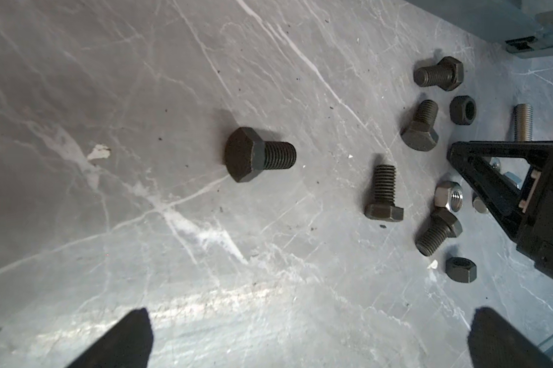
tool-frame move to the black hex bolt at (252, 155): left 2.5 centimeters; up 1.4 centimeters; forward 7.0 centimeters
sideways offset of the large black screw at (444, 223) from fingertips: right 10.4 centimeters
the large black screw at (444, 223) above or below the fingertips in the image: above
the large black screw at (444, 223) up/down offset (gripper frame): down 8.1 centimeters
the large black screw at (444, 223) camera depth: 25.4 centimeters
